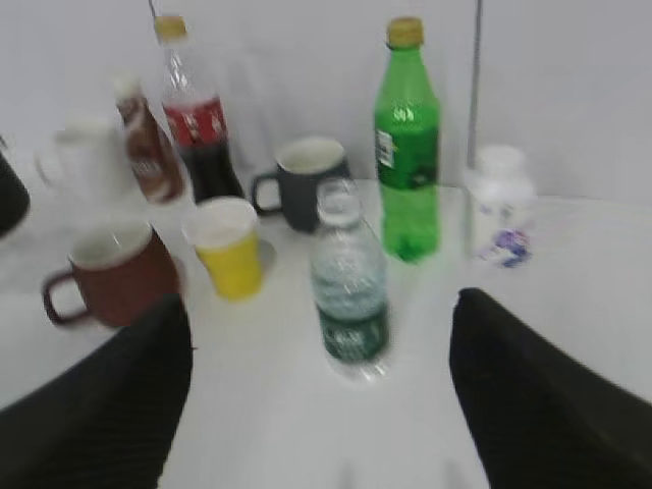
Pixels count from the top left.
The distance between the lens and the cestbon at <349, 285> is 35.1 cm.
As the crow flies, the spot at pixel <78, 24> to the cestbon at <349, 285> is 56.0 cm.
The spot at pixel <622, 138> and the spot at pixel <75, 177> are 67.6 cm apart.
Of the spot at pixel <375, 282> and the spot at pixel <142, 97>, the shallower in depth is the spot at pixel <375, 282>.
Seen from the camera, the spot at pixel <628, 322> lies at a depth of 39.9 cm.
